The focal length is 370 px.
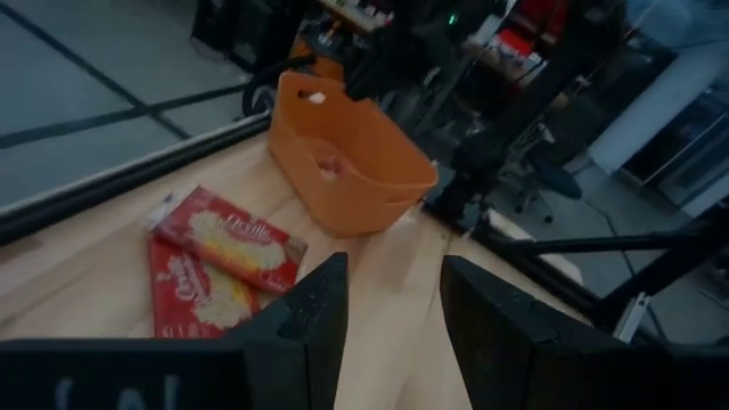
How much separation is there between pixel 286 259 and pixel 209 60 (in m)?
2.662

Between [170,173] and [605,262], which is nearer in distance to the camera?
[170,173]

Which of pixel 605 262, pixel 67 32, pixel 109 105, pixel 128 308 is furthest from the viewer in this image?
pixel 605 262

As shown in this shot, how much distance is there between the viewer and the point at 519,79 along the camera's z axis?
254.3 cm

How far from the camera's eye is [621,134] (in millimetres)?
4778

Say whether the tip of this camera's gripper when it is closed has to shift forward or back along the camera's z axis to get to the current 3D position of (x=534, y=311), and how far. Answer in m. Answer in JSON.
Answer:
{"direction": "back", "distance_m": 0.040}

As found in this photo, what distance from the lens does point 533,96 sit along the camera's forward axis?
622mm

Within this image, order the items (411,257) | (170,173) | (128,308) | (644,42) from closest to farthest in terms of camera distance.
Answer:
(128,308) → (170,173) → (411,257) → (644,42)

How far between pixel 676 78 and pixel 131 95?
556.4 cm

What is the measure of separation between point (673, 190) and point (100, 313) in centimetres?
632.7

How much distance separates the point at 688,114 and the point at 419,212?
5.609 meters

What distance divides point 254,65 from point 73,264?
9.127ft

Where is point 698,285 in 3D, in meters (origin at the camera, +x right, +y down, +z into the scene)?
(3.824, 0.886, 4.200)

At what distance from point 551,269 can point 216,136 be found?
686 mm

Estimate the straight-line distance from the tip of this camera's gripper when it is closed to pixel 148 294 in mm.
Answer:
326

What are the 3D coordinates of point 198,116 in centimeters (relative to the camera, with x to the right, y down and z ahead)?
(-95.3, -52.0, 207.9)

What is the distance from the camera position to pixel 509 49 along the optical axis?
8.367 feet

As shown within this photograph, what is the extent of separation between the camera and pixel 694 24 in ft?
13.474

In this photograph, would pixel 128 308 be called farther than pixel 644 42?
No

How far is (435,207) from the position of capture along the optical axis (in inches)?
28.34

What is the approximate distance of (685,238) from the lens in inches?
23.94

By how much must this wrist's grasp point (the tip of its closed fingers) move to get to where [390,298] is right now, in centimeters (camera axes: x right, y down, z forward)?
(2.1, 10.3, 38.9)

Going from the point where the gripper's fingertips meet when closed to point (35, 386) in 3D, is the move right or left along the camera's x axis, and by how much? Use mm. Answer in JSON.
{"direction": "left", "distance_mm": 41}

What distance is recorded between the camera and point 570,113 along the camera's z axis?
10.249 ft

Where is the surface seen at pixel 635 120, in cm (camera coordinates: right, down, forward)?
(342.7, -112.8, 466.0)

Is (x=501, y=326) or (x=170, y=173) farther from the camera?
(x=170, y=173)

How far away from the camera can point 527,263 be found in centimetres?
73.4
